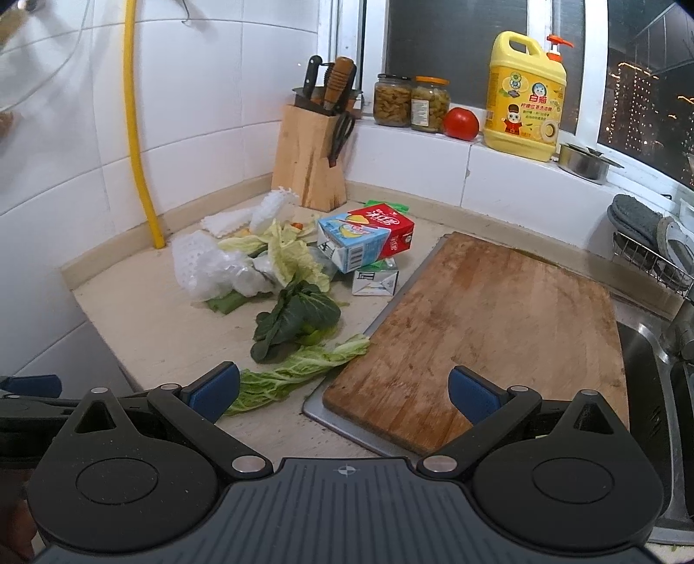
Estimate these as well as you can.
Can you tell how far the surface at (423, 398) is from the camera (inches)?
Roughly 10.0 in.
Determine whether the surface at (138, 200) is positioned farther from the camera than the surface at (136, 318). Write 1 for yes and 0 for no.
1
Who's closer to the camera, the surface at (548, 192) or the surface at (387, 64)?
Should be the surface at (548, 192).
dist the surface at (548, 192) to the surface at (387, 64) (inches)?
approx 18.1 in
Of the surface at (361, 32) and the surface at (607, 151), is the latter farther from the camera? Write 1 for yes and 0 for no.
0
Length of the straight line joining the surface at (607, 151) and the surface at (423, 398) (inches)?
About 24.2 in, straight-line.
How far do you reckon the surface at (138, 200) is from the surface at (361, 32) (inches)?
They're about 25.7 in apart.
